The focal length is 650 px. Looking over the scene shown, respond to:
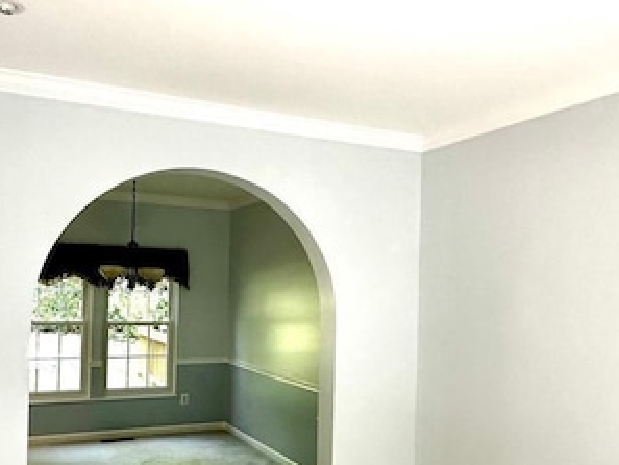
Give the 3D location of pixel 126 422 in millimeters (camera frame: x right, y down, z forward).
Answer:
(-2000, 2087, 7015)

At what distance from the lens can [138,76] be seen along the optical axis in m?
3.11

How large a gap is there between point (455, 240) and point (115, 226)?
4363 millimetres

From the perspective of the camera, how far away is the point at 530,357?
3.26 metres

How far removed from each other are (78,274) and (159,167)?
147 inches

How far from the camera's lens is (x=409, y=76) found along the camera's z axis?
302 cm

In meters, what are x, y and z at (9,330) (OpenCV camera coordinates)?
(-1.41, 0.47, 3.07)

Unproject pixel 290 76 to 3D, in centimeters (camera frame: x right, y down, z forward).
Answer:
(-8, -71, 304)

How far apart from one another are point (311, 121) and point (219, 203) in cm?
384

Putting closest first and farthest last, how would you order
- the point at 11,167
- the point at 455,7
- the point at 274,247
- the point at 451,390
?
the point at 455,7, the point at 11,167, the point at 451,390, the point at 274,247

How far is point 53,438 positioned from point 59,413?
0.26 meters

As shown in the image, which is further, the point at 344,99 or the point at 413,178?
the point at 413,178

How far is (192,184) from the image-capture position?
6552 millimetres

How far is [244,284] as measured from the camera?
7.22 meters

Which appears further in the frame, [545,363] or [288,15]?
[545,363]

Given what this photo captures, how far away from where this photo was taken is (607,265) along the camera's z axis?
2.91 metres

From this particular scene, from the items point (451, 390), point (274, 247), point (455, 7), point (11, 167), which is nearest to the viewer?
point (455, 7)

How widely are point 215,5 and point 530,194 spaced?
1887 millimetres

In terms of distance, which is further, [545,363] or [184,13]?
[545,363]

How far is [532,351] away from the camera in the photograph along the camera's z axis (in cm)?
325

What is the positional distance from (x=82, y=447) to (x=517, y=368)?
4879 millimetres

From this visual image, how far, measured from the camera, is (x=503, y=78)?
3.02 metres

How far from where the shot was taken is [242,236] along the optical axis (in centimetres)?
733
